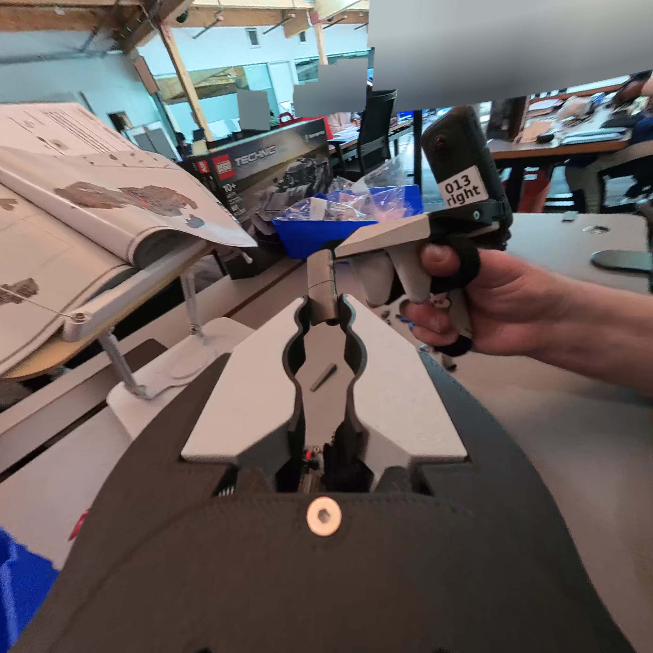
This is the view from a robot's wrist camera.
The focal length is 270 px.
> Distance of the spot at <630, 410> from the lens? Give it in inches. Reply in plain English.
From where the picture was taken, the spot at <630, 410> is about 10.3 in away.
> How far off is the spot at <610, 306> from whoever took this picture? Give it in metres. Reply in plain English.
From where the picture was taken, the spot at <610, 306> is about 0.211 m away.
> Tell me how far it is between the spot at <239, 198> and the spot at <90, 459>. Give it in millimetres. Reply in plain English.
The distance of the spot at <239, 198> from the spot at <90, 459> is about 512 mm.
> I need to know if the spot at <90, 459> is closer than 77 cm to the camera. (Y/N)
Y.
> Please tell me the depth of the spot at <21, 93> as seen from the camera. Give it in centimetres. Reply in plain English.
The distance from the camera to the spot at <21, 93> is 472.3 cm.
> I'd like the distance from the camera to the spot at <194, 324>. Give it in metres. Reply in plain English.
The spot at <194, 324> sits 0.483 m from the camera.
